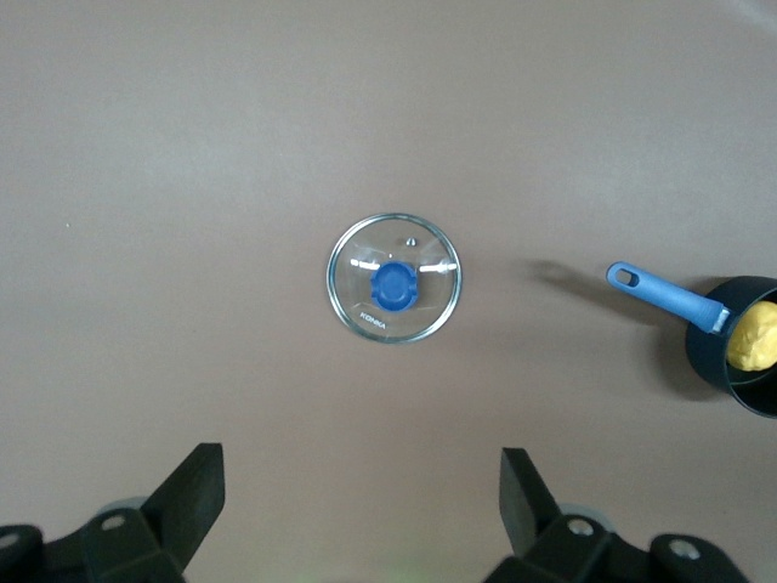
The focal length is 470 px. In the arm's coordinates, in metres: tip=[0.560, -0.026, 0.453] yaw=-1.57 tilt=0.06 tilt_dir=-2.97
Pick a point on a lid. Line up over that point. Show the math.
Lid: pixel (395, 270)
Where the gripper would land: (380, 298)
Offset right in the image ~ 0.019 m
Offset up in the image ~ 0.034 m
Image right, in the arm's axes = (cos(yaw), sin(yaw)) = (cos(-1.57), sin(-1.57)) = (0.001, -1.000)
Image up, in the arm's axes = (-sin(yaw), cos(yaw)) = (1.000, 0.001)
Move = offset right * image right + offset up * image up = 0.019 * (0.001, -1.000) + 0.034 * (1.000, 0.001) = (0.034, -0.019) m
Target = tip + move = (0.560, -0.026) + (0.034, -0.019) = (0.594, -0.045) m
Distance to move = sqrt(0.034**2 + (-0.019)**2) = 0.039 m
Lined up already (within 0.02 m)? 0.039 >= 0.02, so no
